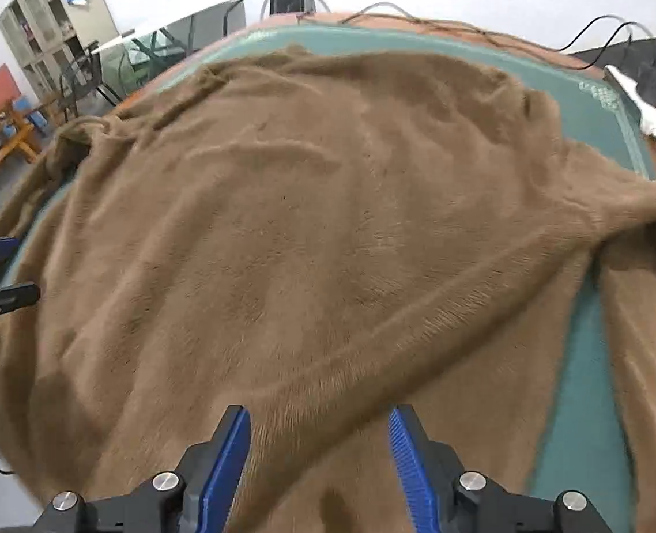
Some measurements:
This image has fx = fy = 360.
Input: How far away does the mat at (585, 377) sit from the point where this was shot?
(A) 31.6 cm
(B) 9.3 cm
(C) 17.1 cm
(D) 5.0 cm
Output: C
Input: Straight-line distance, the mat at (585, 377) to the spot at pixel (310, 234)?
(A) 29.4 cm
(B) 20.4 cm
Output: B
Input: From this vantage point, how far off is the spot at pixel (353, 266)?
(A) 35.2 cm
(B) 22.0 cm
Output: B
